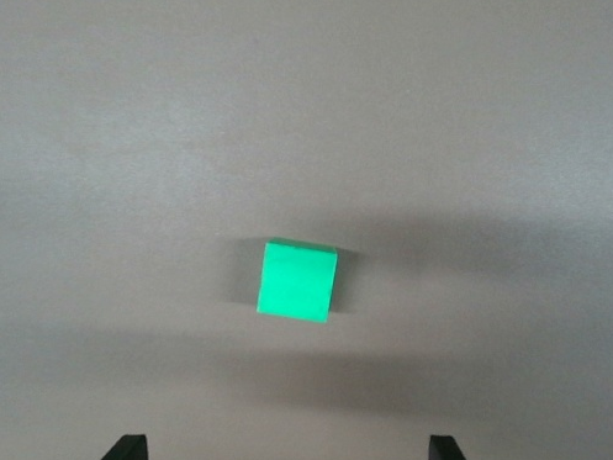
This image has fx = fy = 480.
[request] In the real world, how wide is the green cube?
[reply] Close to 34 millimetres.
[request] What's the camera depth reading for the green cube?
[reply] 230 millimetres or so.
